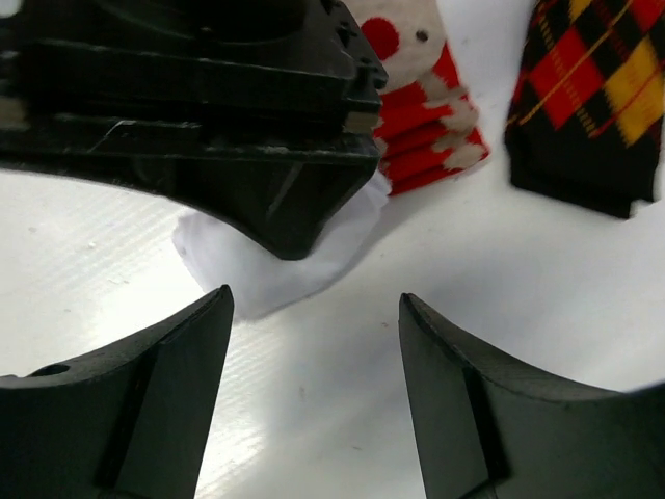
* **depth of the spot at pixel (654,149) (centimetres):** 20.9
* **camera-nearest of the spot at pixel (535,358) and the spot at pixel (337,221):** spot at pixel (337,221)
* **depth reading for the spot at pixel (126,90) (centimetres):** 8.5
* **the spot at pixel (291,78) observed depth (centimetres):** 9.3
